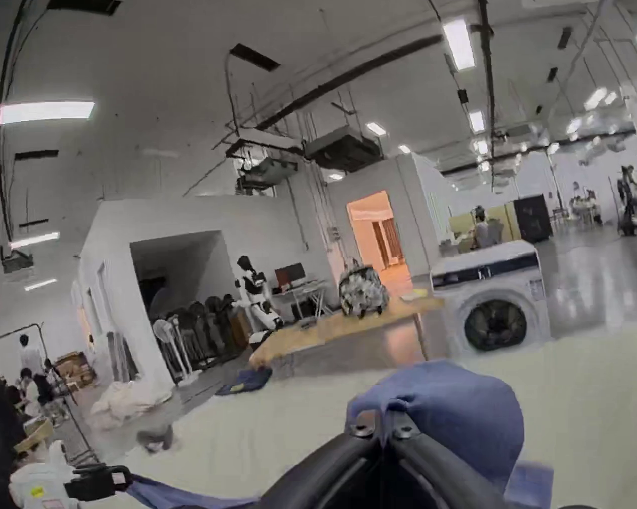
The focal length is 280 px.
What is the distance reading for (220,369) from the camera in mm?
4279

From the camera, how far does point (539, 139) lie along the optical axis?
614.8cm

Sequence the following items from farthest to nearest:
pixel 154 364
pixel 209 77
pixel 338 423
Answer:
pixel 209 77 → pixel 154 364 → pixel 338 423

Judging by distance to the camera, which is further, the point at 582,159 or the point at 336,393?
the point at 582,159

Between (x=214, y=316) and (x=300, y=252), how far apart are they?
108.04 inches

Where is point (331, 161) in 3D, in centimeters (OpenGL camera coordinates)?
(21.6, 202.5, -605.7)

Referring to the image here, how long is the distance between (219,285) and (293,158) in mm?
3500

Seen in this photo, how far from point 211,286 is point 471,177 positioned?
7.550 meters

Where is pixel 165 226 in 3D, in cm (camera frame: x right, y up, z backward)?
(-273.8, 54.2, -468.4)

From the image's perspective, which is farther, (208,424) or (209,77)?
(209,77)

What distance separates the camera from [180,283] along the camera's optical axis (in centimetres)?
647.5

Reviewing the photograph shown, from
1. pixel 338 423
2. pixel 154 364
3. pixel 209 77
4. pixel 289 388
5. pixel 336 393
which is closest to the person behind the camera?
pixel 338 423

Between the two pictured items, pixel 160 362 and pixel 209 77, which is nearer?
pixel 160 362

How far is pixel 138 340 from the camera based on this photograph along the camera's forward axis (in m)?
3.630

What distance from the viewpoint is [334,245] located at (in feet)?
22.899

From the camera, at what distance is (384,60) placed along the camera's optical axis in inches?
138.78

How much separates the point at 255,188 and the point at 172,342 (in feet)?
13.442

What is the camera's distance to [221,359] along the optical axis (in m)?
4.831

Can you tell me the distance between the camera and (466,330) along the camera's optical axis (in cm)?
135.7

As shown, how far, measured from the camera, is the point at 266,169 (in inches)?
237.02

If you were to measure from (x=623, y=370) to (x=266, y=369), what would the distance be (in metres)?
1.539

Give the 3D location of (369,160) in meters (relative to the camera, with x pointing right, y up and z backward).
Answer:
(1.121, 2.221, -6.418)

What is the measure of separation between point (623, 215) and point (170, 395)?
9.244 m
